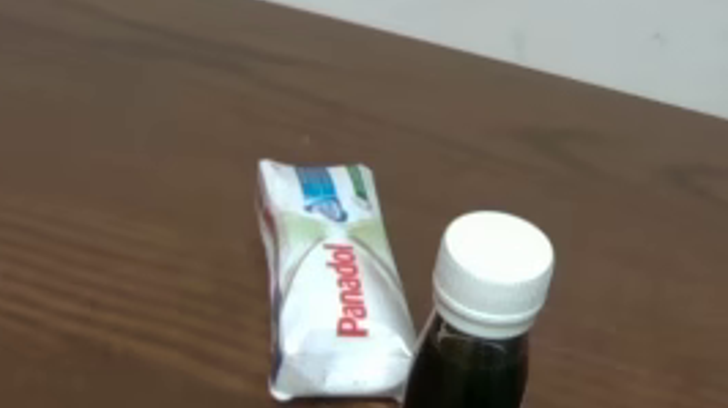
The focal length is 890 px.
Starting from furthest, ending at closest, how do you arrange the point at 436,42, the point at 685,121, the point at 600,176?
the point at 436,42 → the point at 685,121 → the point at 600,176

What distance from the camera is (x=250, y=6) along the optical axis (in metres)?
0.627

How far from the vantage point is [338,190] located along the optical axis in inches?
15.05

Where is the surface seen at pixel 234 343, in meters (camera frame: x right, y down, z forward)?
(-0.047, 0.053, 0.349)

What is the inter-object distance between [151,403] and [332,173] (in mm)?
124

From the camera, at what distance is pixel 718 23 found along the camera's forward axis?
1.778ft

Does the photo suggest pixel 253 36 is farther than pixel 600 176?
Yes

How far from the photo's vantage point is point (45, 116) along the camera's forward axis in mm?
474

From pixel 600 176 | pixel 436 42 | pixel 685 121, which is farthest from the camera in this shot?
pixel 436 42

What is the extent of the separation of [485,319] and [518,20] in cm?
39.9

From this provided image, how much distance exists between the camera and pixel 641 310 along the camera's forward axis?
0.390 metres

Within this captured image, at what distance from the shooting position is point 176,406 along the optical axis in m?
0.320

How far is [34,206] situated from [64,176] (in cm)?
2.6

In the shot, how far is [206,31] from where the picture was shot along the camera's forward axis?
1.915ft

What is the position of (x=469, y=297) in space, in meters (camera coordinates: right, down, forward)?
(0.026, 0.023, 0.218)

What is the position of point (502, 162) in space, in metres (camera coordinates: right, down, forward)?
(0.077, -0.023, 0.488)

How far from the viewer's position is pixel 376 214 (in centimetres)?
37.5

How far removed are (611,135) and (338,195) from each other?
0.227 m

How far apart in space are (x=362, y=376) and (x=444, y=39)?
0.339 metres

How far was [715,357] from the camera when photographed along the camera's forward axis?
36.7 centimetres

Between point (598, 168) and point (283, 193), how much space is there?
207 millimetres

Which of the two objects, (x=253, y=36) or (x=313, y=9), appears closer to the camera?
(x=253, y=36)
